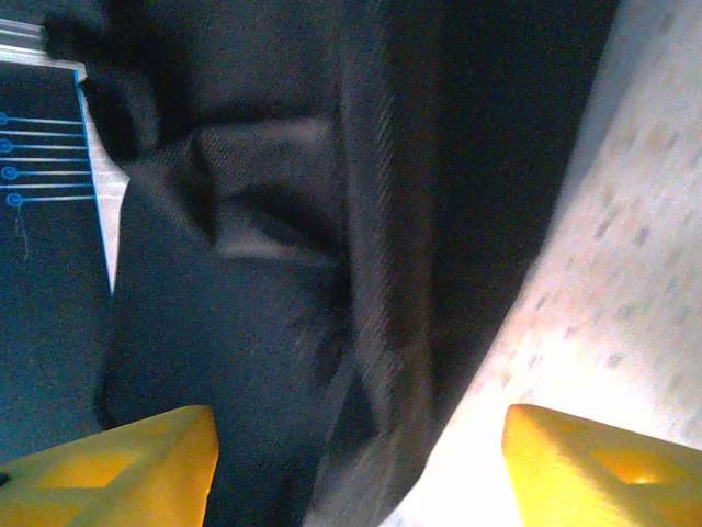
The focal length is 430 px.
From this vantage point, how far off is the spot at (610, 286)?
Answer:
0.102 m.
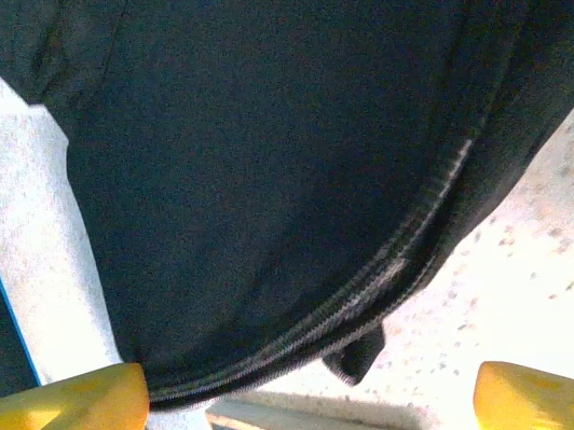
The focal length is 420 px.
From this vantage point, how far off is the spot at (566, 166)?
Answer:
0.115 m.
